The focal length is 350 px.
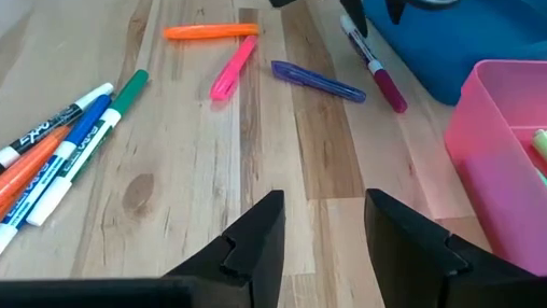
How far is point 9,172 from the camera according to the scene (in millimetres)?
225

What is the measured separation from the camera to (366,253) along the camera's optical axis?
0.718ft

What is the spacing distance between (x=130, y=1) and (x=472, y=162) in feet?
1.149

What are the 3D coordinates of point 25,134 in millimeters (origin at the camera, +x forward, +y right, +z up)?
(254, -174, 14)

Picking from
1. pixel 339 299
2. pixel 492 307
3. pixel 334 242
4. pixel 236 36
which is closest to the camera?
pixel 492 307

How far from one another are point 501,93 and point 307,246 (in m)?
0.191

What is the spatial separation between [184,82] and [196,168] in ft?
0.288

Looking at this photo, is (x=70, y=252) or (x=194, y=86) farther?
(x=194, y=86)

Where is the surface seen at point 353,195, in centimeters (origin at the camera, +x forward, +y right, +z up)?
(24.3, 5.7, -2.9)

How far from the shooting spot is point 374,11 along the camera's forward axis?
35.9cm

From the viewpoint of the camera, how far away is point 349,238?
224 mm

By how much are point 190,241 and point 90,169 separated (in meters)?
0.087

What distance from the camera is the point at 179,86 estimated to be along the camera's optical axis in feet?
0.962

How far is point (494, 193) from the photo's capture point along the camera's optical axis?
0.220 meters

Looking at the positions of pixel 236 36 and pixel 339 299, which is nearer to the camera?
pixel 339 299

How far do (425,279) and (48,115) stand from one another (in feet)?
0.932

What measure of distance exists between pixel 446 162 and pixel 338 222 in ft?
0.351

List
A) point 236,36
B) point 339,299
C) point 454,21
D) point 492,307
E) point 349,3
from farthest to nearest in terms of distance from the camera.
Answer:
1. point 454,21
2. point 236,36
3. point 349,3
4. point 339,299
5. point 492,307

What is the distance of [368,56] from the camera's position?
323 millimetres

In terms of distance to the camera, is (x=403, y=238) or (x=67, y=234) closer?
(x=403, y=238)

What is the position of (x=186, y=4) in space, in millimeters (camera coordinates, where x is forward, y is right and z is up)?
(363, -90, 155)

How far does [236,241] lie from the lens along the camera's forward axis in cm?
7.3

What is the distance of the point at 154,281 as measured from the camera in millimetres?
38
